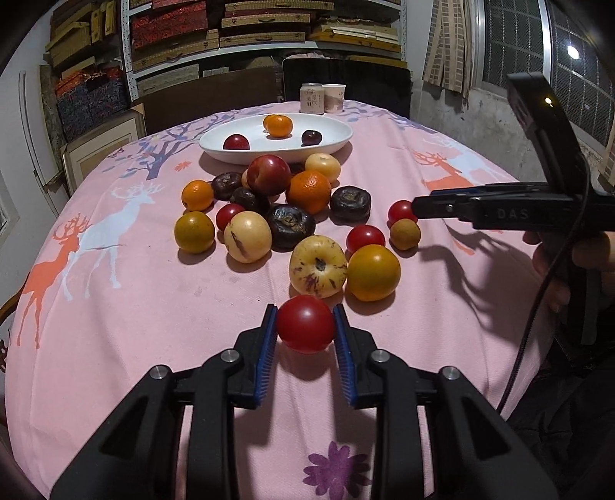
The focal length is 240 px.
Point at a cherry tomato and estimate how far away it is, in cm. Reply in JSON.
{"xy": [223, 215], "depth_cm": 20.2}
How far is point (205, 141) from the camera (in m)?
0.34
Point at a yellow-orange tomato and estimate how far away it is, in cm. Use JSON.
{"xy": [374, 269], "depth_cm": 14.2}
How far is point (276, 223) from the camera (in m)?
0.20
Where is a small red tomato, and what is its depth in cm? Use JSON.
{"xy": [304, 322], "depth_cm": 10.4}
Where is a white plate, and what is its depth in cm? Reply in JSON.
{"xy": [336, 132], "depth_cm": 38.7}
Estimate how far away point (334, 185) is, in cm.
27.8
